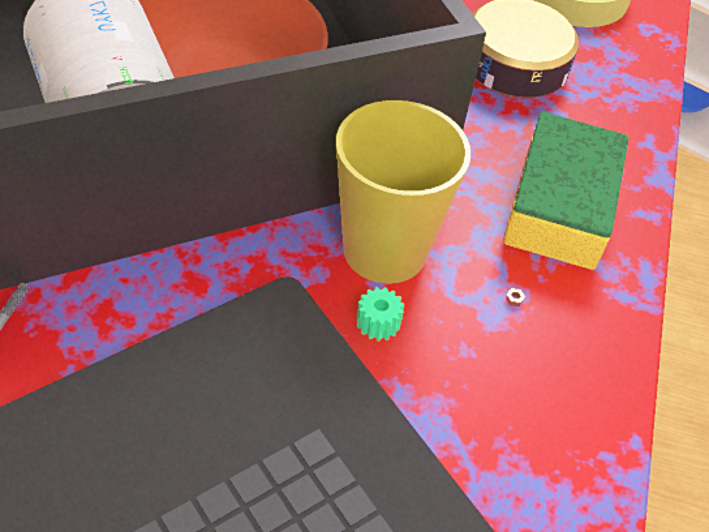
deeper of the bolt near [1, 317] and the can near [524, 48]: the can
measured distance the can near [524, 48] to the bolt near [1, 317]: 405 mm
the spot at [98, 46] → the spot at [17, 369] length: 185 mm
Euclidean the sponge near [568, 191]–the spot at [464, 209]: 72 mm
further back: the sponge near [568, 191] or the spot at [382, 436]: the sponge near [568, 191]
